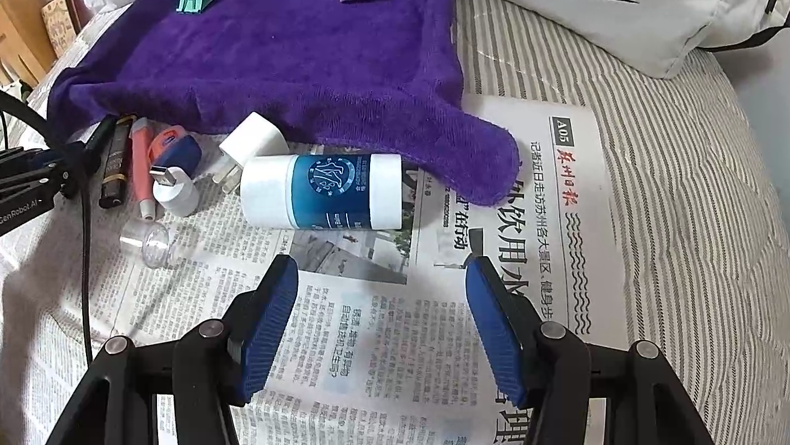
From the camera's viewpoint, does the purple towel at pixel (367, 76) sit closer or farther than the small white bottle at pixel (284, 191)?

farther

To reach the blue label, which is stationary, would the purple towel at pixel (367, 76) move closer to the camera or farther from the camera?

closer

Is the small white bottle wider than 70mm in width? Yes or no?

no

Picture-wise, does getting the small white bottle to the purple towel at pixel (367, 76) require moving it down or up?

up

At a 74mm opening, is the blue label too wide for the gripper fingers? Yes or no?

no

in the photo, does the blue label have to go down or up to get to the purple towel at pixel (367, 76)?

up

